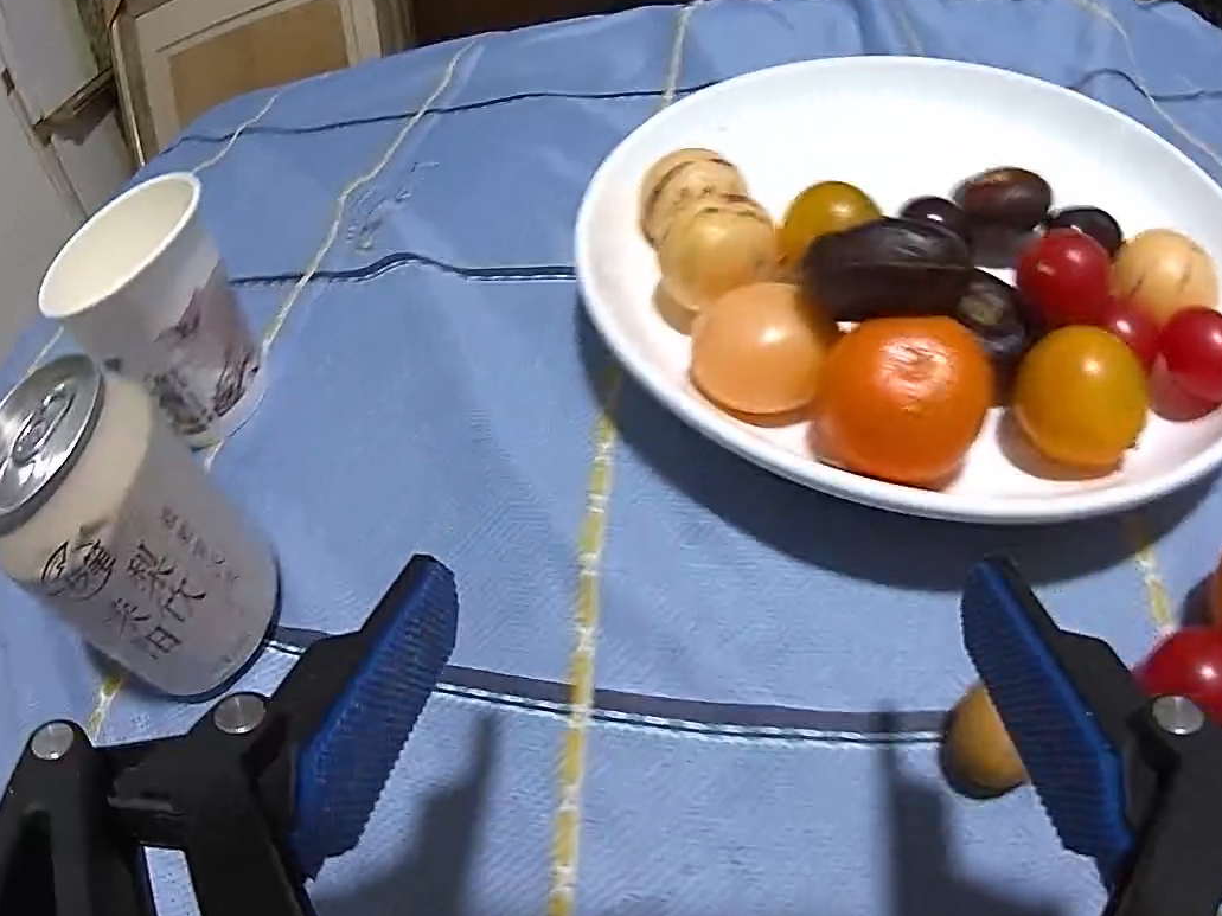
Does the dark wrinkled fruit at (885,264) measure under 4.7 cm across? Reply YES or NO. YES
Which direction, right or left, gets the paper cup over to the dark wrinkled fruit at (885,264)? right
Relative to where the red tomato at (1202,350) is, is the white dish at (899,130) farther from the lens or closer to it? farther
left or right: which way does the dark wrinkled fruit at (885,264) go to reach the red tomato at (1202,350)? right
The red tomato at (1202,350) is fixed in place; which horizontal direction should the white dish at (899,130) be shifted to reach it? right
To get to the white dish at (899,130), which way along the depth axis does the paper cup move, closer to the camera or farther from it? farther
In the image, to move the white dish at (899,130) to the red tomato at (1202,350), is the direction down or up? down
